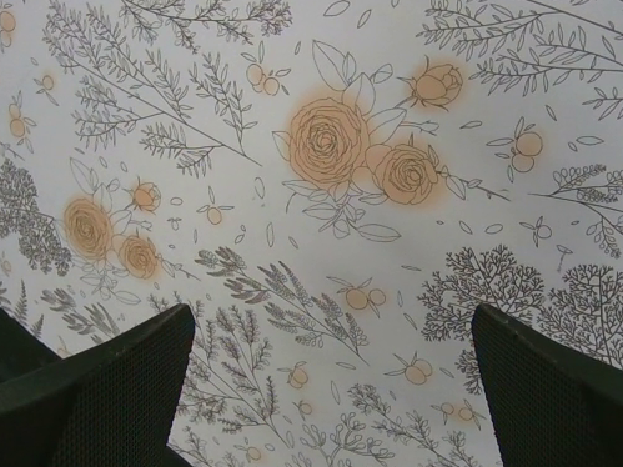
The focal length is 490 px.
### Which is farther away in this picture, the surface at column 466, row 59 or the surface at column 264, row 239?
surface at column 264, row 239

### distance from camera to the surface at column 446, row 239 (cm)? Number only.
21.7

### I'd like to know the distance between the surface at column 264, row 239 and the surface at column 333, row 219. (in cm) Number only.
4.2

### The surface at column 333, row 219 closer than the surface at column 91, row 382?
no

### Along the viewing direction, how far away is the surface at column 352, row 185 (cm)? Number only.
23.1

